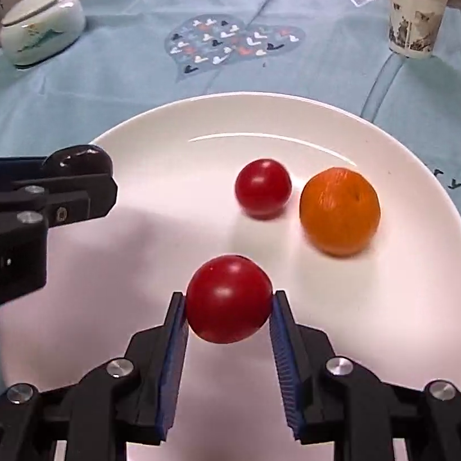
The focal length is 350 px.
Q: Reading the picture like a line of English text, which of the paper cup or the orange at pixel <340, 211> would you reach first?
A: The orange
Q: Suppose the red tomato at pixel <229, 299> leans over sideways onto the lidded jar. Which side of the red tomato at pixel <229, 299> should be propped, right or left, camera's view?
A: Left
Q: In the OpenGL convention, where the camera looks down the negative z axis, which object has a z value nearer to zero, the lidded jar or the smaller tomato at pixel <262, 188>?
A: The smaller tomato
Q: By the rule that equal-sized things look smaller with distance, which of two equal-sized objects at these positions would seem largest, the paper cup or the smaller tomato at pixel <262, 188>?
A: The smaller tomato
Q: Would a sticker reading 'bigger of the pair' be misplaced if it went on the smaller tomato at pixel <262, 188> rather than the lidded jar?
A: Yes
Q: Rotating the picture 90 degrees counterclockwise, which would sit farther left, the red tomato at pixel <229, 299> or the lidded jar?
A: The lidded jar
